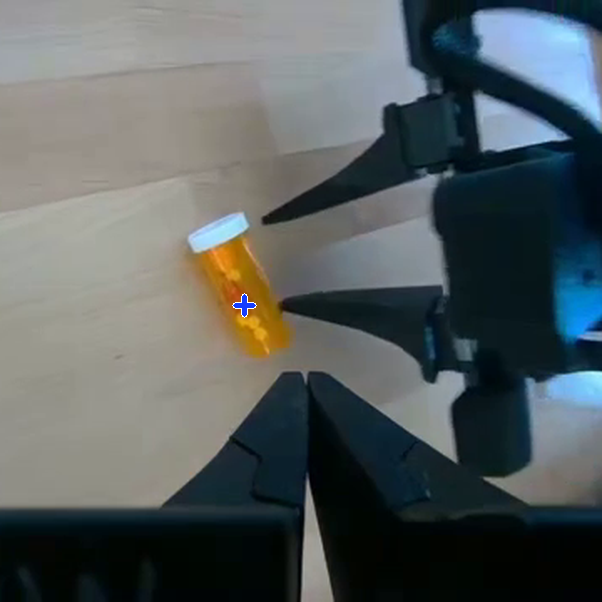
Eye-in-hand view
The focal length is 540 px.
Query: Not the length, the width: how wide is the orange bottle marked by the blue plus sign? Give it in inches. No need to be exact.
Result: Maybe 1 inch.
